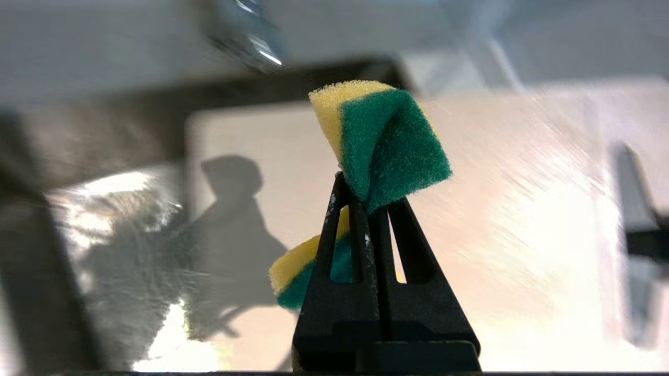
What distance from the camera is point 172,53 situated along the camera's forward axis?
387 mm

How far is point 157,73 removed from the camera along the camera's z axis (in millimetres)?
373

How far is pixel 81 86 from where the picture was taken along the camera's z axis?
13.22 inches

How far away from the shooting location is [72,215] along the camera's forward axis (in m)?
0.472

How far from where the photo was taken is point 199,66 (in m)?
0.401

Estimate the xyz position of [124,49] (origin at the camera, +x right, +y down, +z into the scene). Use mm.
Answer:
(-222, -154, 364)

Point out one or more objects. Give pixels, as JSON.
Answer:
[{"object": "board", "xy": [496, 209]}, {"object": "sponge", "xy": [383, 141]}]

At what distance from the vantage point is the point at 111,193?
0.500m

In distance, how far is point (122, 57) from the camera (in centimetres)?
36.0

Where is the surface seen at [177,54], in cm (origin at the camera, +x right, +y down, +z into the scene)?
(-17.7, -15.9, 39.0)

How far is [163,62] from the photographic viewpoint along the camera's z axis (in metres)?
0.380
